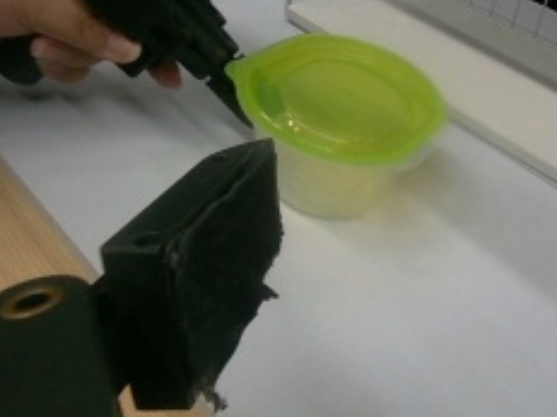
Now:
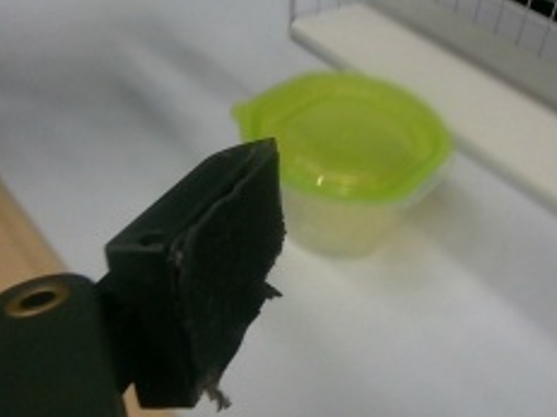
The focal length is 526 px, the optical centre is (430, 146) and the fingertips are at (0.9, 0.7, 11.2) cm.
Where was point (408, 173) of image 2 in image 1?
[402, 140]
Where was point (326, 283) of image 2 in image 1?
[320, 244]
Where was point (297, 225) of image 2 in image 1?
[291, 188]
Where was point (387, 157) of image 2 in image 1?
[381, 123]
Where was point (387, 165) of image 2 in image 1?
[381, 130]
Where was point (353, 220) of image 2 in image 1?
[346, 183]
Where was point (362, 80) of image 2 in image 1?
[360, 46]
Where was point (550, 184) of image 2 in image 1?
[547, 155]
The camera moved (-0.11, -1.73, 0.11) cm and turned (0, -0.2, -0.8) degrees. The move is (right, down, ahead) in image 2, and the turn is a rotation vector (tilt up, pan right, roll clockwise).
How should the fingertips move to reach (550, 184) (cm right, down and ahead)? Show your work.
Match in image 1: (547, 155)
Lens distortion: small
With the camera's turn undone = (547, 155) rotated by (0, 0.2, 0.8) degrees = (549, 157)
Disparity in y = 157 - 184 = -27 px
Pixels from centre = 157 - 146 = 11 px
Depth = (focal length * move down - pixels from centre * move ahead) / disparity = (526 * (-1.73) - 11 * 0.11) / (-27) = (-909.98 - 1.21) / (-27) = -911.19 / (-27) = 33.7 cm
Right of the camera = (x - centre x) * depth / focal length = (550 - 430) * 33.7 / 526 = 7.7 cm
Down from the camera = (y - centre y) * depth / focal length = (184 - 146) * 33.7 / 526 = 2.4 cm
Offset = (right, down, depth) - fingertips = (7.7, 2.4, 33.7) - (0.9, 0.7, 11.2) = (6.8, 1.7, 22.5) cm
If I closed now, would that point be between the fingertips? no
